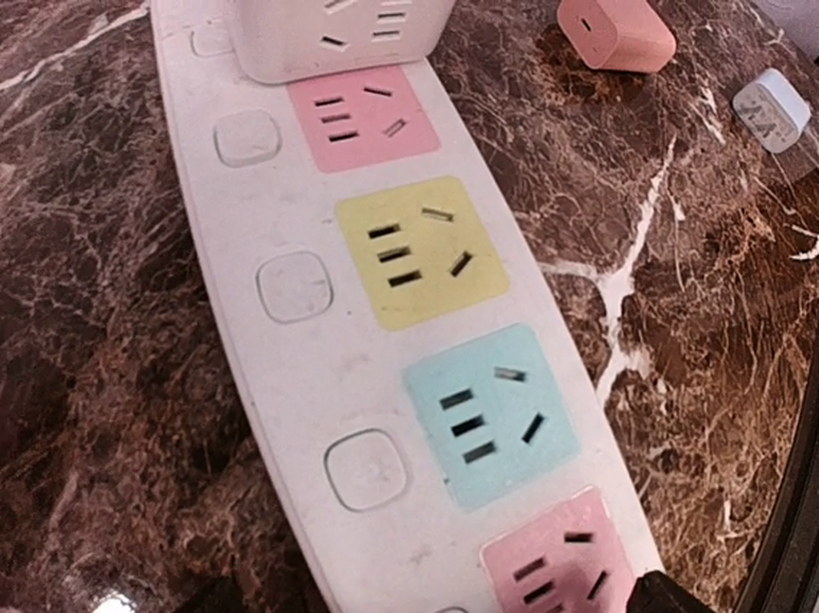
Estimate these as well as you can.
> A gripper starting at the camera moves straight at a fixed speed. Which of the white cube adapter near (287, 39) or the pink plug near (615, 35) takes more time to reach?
the pink plug
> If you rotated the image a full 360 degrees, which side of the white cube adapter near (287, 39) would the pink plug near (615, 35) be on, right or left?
right
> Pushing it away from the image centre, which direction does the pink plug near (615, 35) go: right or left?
right
